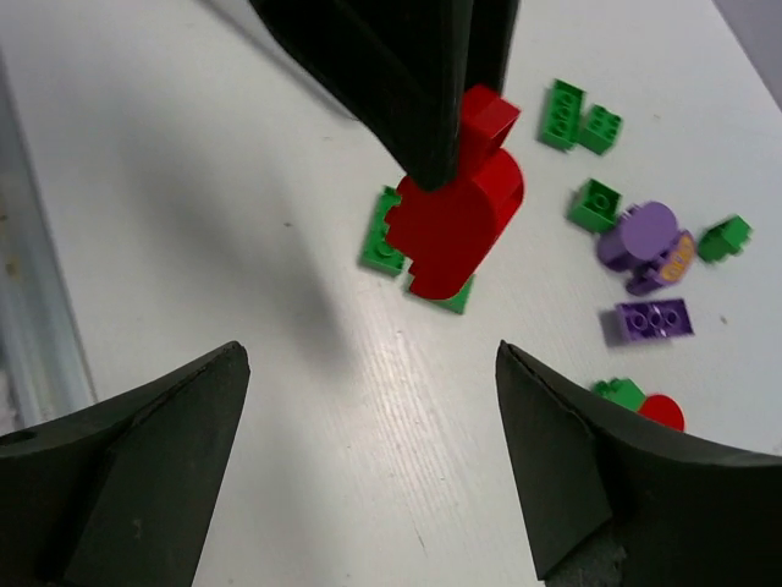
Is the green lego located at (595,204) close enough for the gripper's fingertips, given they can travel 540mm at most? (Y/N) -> Y
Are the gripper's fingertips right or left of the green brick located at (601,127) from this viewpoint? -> left
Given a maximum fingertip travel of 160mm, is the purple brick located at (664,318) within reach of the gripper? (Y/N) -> N
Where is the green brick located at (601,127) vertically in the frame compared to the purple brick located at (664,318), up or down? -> up
